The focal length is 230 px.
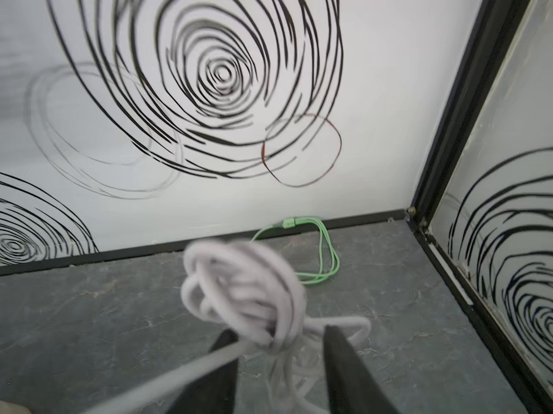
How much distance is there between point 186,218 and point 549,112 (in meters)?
0.488

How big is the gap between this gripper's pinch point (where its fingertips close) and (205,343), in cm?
24.7

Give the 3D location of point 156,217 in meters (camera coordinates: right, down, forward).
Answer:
(-0.216, 0.018, 0.421)

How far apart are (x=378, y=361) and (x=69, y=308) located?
1.438 feet

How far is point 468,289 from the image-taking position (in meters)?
0.343

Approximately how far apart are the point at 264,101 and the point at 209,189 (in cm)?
16.3

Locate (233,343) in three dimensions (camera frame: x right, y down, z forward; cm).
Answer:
(-1.6, 4.8, 8.8)

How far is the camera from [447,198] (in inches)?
14.88

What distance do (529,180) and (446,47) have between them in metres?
0.171

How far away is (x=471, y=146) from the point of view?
1.050ft

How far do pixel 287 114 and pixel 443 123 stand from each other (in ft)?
0.734

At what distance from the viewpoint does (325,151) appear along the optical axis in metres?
0.357

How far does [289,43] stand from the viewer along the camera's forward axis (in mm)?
269

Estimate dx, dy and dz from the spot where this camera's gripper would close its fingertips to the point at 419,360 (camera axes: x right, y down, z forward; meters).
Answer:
(0.157, 0.108, 0.159)

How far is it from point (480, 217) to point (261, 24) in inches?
14.56

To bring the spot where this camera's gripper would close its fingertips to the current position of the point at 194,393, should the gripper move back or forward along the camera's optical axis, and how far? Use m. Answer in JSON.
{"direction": "back", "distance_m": 0.031}

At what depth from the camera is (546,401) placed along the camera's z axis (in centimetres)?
24.8

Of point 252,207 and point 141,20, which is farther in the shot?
point 252,207

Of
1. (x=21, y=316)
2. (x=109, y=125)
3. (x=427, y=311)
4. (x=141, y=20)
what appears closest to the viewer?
(x=141, y=20)

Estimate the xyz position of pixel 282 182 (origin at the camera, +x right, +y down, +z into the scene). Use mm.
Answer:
(10, -38, 388)

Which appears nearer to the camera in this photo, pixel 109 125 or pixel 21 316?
pixel 109 125

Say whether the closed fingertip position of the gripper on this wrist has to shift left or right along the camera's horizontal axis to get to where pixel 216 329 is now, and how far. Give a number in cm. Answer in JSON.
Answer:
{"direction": "left", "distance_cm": 7.9}

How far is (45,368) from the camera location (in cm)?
29.9

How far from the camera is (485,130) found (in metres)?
0.296

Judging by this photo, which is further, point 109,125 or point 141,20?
point 109,125

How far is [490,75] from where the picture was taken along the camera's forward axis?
26.7 cm

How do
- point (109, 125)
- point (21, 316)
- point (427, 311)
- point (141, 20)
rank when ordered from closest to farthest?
1. point (141, 20)
2. point (427, 311)
3. point (109, 125)
4. point (21, 316)
